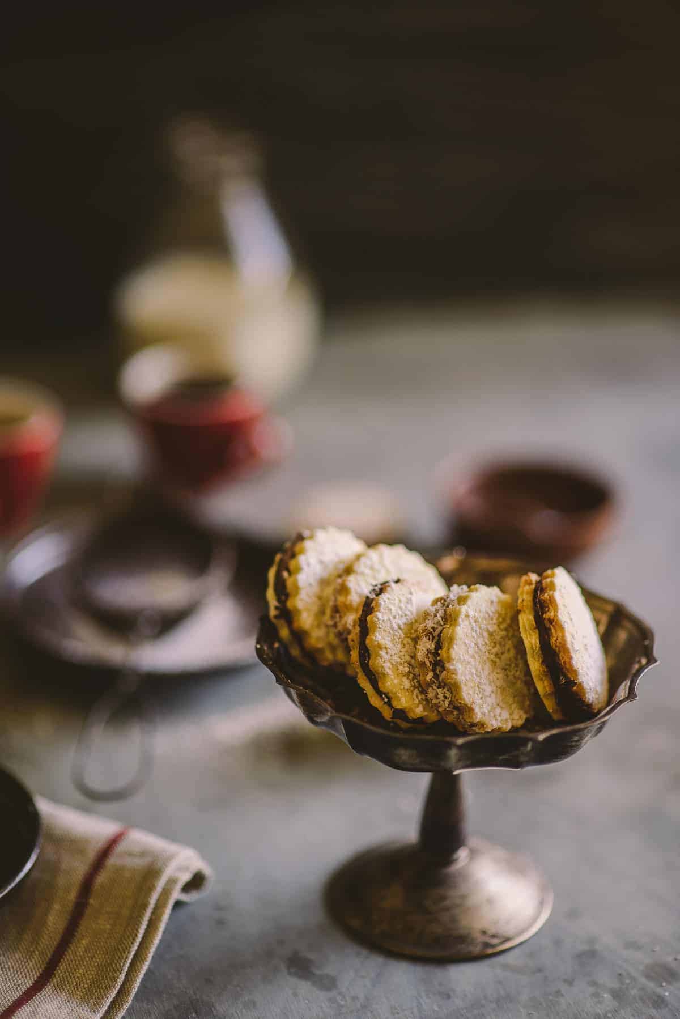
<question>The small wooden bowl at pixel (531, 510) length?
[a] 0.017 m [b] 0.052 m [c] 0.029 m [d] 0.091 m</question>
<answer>d</answer>
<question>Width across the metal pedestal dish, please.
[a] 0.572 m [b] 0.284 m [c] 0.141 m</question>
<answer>c</answer>
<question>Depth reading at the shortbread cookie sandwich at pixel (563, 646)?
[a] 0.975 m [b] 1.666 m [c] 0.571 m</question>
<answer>c</answer>
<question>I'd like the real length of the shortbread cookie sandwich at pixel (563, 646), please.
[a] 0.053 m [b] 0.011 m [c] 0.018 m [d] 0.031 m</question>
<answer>a</answer>
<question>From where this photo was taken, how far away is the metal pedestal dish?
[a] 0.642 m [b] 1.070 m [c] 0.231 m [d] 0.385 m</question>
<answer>a</answer>
